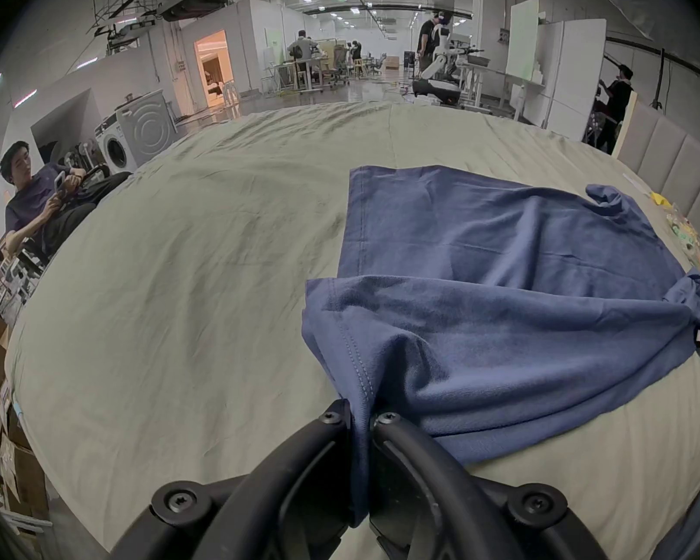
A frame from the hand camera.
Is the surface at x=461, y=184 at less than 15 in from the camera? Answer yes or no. yes
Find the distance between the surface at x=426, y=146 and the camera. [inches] 15.7 in from the camera.
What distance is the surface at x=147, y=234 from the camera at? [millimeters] 290 mm, roughly.
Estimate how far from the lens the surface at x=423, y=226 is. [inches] It's roughly 9.4 in from the lens.
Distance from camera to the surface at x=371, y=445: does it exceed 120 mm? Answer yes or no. no
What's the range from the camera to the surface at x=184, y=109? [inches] Looks like 180.3 in.
